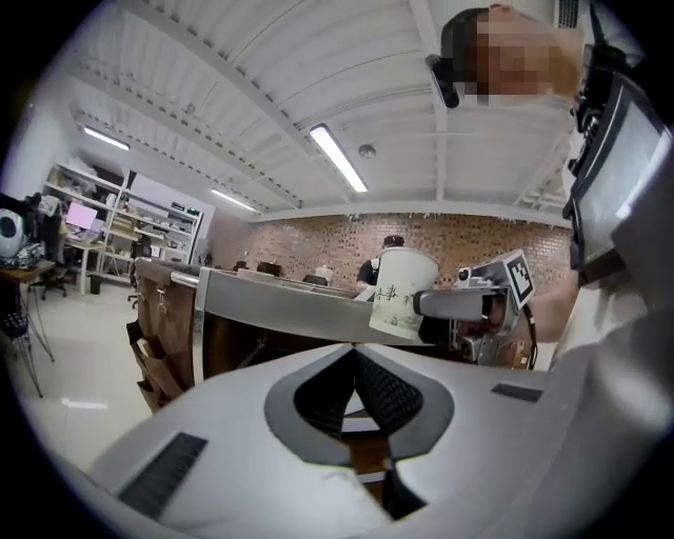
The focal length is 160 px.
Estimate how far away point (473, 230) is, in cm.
185.9
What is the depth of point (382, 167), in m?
2.003
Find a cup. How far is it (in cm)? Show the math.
Pixel: (408, 272)
Opposite edges: (389, 333), (414, 249)
Apparent size = √((414 − 389)² + (333 − 249)²) = 88 px
Actual size ≈ 9.0 cm
Depth = focal length × actual size ÷ apparent size = 160 × 9.0 ÷ 88 = 16.4 cm
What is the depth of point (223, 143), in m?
1.717
